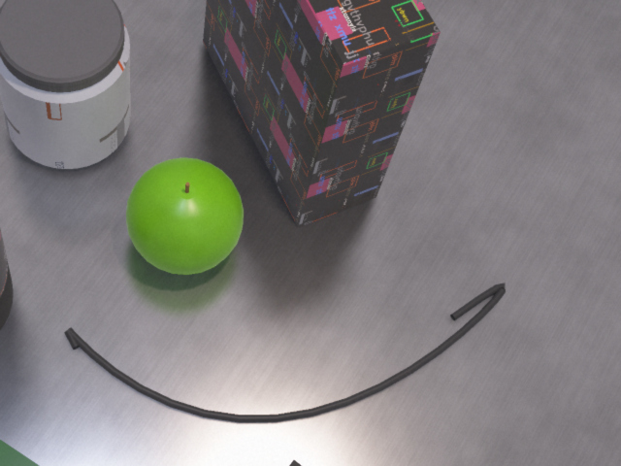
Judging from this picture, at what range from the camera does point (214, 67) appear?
89.1 cm

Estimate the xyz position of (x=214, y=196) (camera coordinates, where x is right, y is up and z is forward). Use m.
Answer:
(-0.059, 0.022, 0.775)

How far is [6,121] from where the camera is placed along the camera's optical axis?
2.717ft

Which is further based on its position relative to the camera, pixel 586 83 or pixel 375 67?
pixel 586 83

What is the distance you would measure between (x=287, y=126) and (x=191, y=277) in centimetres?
11.9

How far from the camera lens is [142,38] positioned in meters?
0.89

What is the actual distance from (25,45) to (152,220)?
13.0cm

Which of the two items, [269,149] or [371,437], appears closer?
[371,437]

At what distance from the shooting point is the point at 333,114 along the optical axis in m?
0.71

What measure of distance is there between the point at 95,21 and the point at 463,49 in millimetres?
292

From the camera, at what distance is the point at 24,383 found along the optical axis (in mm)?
777

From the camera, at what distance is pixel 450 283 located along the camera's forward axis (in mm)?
843

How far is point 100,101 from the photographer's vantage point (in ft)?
2.54

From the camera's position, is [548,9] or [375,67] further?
[548,9]

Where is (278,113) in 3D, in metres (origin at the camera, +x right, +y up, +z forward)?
(-0.020, 0.076, 0.795)

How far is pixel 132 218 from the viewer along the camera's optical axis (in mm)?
780

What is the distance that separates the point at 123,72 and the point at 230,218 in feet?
0.37
